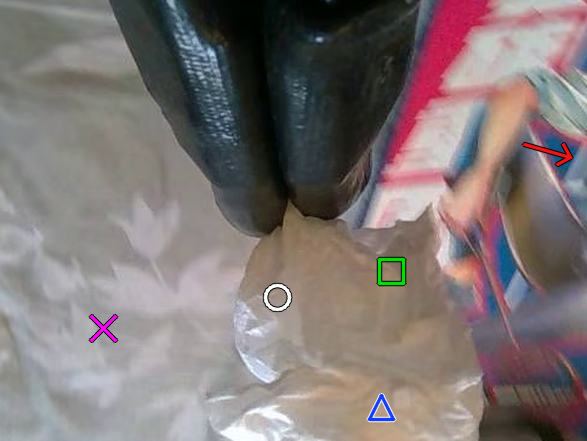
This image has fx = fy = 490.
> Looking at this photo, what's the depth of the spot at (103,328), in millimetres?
about 251mm
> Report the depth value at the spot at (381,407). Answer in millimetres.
about 87mm
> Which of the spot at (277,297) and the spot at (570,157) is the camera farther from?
the spot at (570,157)
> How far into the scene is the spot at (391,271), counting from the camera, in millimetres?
about 94mm
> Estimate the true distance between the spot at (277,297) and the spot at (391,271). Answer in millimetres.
about 23mm
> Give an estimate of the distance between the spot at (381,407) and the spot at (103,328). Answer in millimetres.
about 201mm
